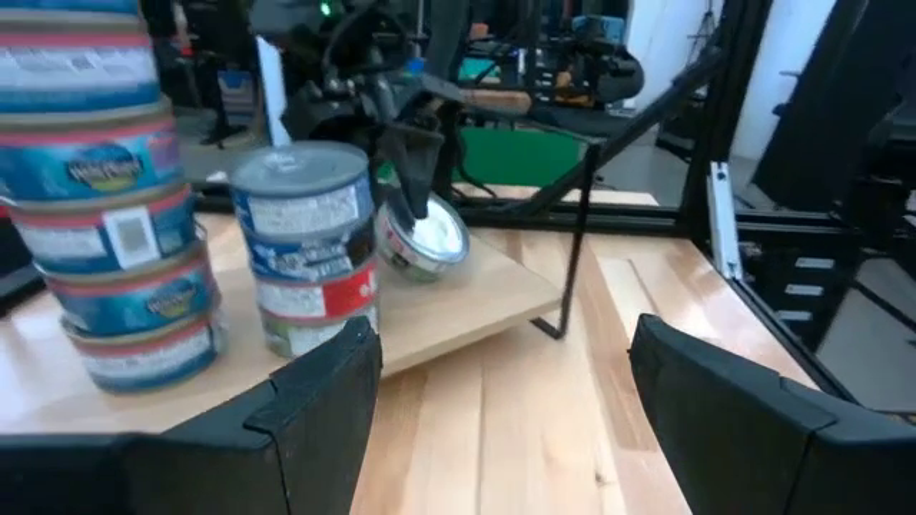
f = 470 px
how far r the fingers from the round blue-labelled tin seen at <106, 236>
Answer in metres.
0.223 metres
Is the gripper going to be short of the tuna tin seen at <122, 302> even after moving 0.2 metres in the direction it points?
no
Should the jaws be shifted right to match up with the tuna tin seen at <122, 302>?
no
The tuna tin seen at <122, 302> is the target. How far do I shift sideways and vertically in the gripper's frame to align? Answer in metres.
left 0.192 metres; down 0.049 metres
